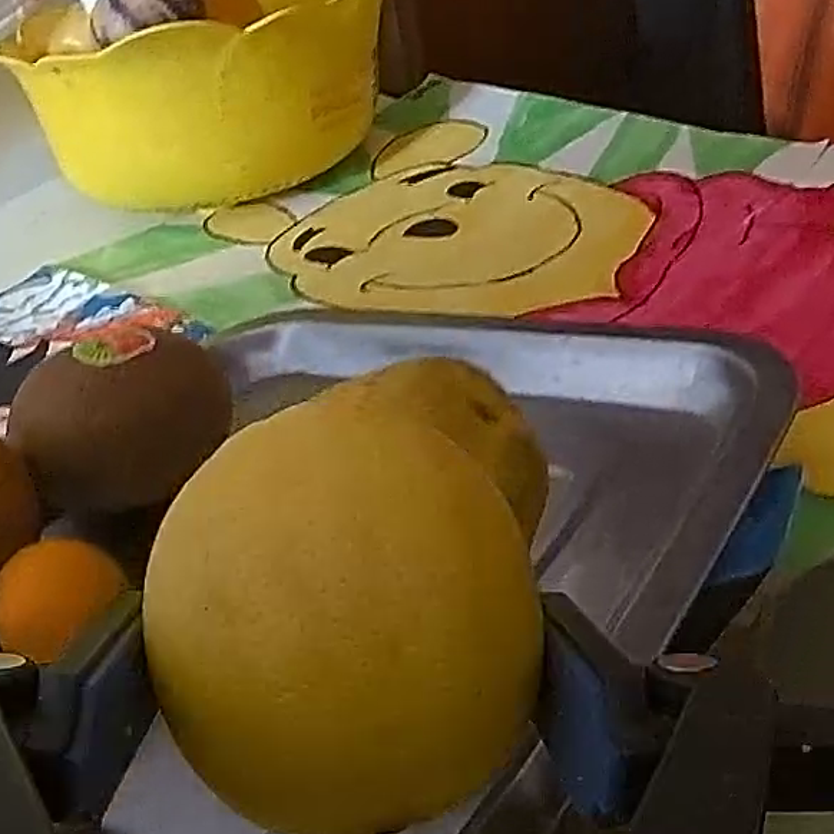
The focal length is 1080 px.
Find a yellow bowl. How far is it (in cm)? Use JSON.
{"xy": [175, 118], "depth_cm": 46.0}
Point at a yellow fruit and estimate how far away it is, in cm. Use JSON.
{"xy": [343, 596], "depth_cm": 11.2}
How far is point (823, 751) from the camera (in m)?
0.080
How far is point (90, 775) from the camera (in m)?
0.097
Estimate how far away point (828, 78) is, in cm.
64.2
